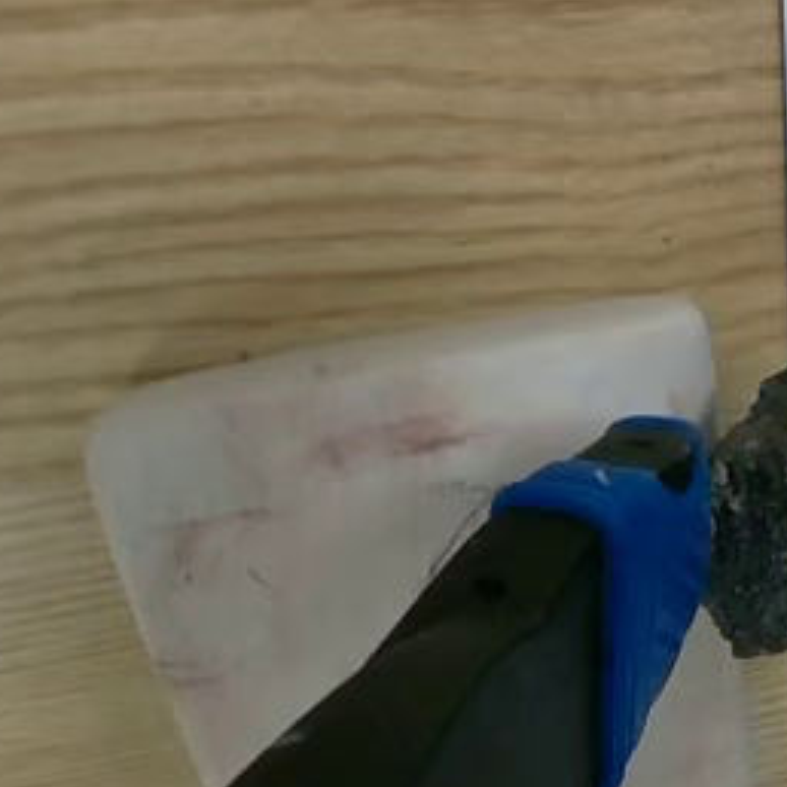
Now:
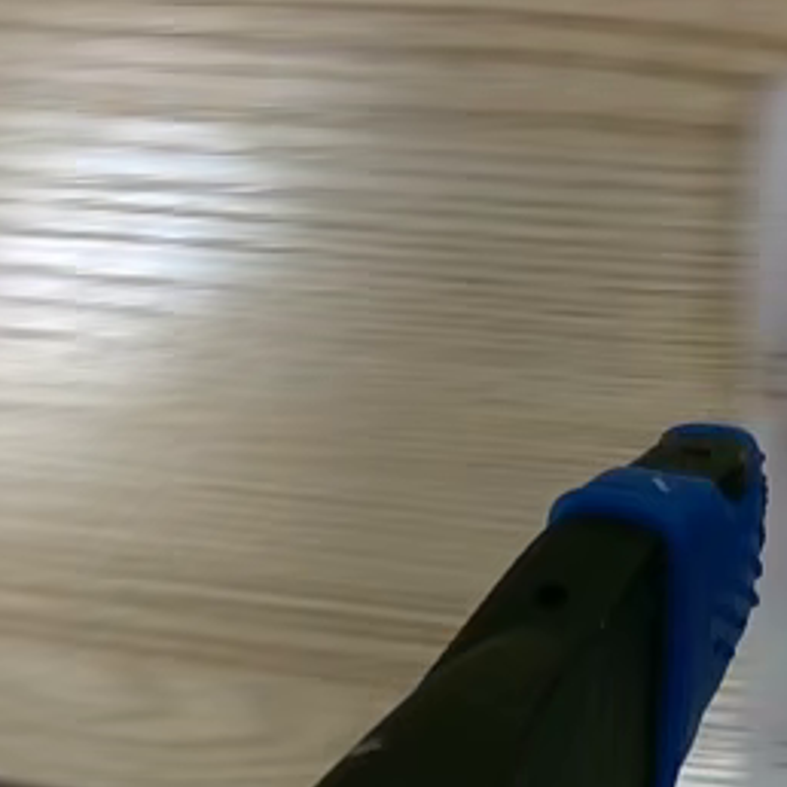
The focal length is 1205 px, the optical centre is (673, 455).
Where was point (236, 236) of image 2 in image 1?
out of view
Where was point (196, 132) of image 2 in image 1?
out of view
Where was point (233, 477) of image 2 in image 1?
out of view
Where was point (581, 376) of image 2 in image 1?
[18, 709]
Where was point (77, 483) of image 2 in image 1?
out of view
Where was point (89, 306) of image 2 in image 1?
out of view
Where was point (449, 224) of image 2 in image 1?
out of view
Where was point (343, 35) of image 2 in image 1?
out of view
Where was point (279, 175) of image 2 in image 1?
out of view
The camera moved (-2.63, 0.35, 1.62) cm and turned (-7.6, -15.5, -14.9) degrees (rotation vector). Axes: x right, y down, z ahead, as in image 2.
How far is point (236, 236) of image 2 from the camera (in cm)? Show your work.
Same point in image 1: out of view, so can't triangulate
Depth ≈ 12.6 cm
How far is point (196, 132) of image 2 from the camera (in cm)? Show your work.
Same point in image 1: out of view, so can't triangulate
Depth ≈ 12.0 cm
